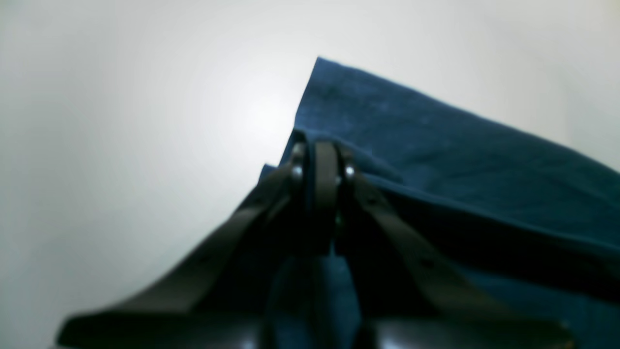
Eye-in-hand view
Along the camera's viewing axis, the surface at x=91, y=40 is 0.17 m out.
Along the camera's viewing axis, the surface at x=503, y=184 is 0.18 m out.
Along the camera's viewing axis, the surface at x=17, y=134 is 0.15 m out.
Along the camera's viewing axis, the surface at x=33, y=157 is 0.14 m out.
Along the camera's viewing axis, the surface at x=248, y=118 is 0.17 m out.
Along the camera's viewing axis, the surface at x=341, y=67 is 0.19 m out.
